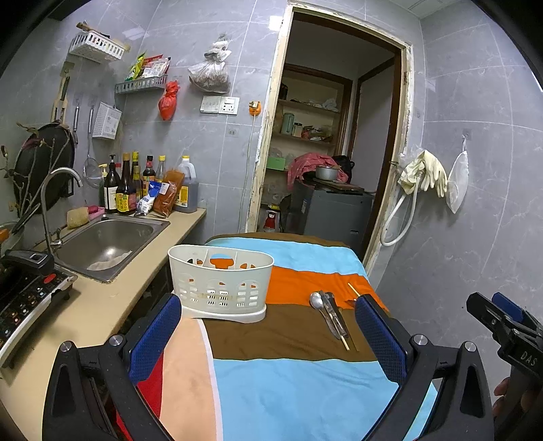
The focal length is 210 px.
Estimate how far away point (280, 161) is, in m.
2.014
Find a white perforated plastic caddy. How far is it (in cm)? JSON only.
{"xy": [210, 291], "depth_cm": 34.0}
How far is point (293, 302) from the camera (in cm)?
45.7
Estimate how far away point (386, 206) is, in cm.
101.0
